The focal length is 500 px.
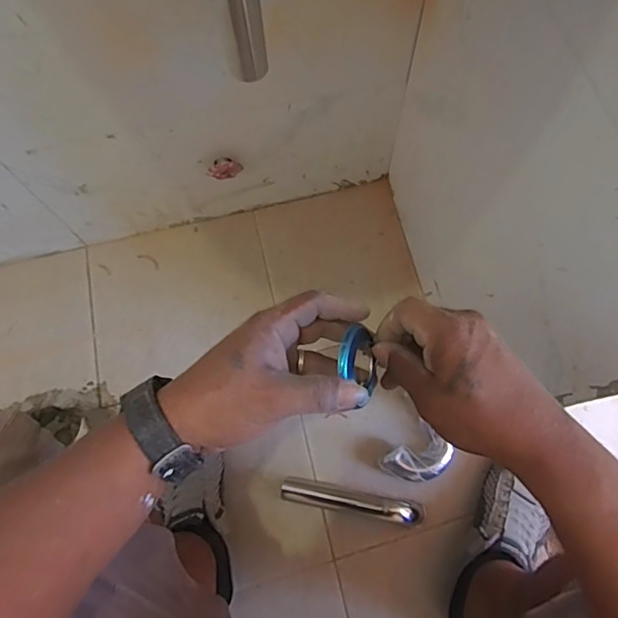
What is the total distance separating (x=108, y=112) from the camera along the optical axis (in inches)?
24.45

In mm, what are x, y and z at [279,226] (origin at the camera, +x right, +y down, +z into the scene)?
(-52, -154, 911)

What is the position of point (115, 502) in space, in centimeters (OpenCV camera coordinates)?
(-11.0, 11.0, 31.0)

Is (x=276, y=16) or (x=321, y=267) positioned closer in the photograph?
(x=276, y=16)

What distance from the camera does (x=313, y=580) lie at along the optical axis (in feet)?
2.457

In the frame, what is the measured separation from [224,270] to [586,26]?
2.284 feet

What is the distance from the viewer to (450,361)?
31.0 centimetres

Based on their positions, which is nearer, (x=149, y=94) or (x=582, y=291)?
(x=582, y=291)

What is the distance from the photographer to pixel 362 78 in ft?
2.141

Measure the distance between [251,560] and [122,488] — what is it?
516mm

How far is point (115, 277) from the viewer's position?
90.1 centimetres

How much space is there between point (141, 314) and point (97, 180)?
0.795 feet

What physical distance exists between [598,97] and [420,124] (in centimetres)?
38.2

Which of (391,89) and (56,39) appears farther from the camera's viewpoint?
(391,89)

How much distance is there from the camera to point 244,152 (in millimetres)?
750

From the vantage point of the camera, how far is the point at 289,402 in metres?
0.318

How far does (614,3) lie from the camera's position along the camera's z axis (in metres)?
0.268

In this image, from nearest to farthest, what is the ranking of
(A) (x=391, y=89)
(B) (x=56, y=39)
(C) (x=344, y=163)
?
(B) (x=56, y=39), (A) (x=391, y=89), (C) (x=344, y=163)

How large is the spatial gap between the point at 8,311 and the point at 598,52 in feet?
3.092

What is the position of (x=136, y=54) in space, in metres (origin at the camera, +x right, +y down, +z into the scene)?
(-0.195, -0.289, 0.554)

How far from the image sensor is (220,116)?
0.667 metres

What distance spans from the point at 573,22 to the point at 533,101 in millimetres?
78

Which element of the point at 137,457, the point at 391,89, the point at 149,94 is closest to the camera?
the point at 137,457
